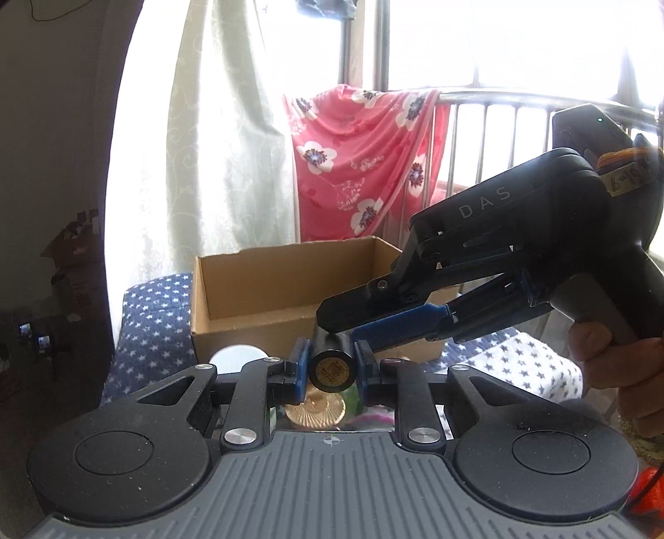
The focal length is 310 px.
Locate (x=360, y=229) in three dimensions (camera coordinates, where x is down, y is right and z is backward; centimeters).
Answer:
(-21.9, 13.6, -154.6)

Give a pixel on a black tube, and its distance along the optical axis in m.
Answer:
(331, 368), 0.121 m

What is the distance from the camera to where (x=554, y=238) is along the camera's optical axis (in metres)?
0.095

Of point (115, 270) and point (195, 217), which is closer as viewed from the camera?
point (115, 270)

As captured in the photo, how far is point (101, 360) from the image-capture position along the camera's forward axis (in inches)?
36.76

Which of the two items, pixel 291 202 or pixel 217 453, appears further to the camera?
pixel 291 202

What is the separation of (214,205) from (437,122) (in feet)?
3.292

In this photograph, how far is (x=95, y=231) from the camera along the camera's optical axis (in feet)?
3.319

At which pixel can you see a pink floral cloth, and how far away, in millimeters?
(361, 166), 1446 millimeters

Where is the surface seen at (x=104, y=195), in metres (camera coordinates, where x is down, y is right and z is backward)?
(-0.103, -0.302, -0.322)

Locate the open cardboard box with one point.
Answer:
(266, 286)

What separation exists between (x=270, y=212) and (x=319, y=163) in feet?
1.493

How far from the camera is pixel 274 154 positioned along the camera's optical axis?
1177 mm

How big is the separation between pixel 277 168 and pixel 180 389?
1.227 metres

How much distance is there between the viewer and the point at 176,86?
2.438 ft

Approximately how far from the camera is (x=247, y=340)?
26.0 cm

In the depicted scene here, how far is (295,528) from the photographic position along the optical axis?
0.037 meters

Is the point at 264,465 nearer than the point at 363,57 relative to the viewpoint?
Yes

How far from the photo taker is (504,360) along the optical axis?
0.372 metres

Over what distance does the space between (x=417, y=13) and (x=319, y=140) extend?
3.350 ft
